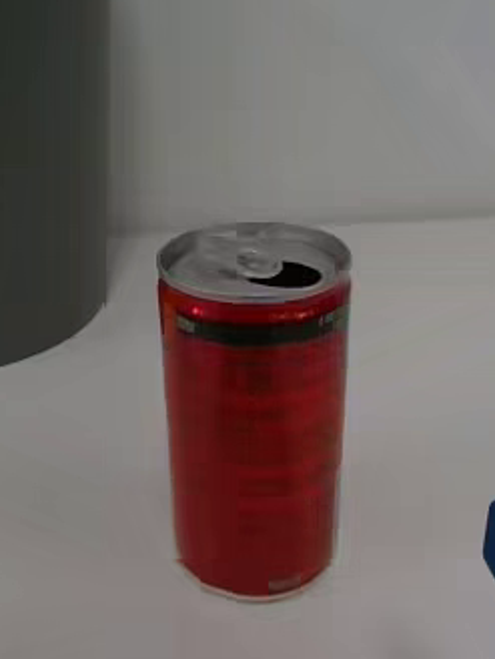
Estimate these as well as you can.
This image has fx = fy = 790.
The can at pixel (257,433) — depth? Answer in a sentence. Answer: The can at pixel (257,433) lies at roughly 20.6 cm from the camera.
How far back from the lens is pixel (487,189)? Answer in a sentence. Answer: Looking through the camera, pixel (487,189) is about 53.3 cm away.
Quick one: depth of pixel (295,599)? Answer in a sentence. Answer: In this image, the depth of pixel (295,599) is roughly 23.8 cm.
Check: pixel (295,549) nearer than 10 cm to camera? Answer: No
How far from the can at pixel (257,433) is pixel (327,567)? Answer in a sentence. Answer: A string stretched from pixel (327,567) to the can at pixel (257,433) would measure 6.8 cm.
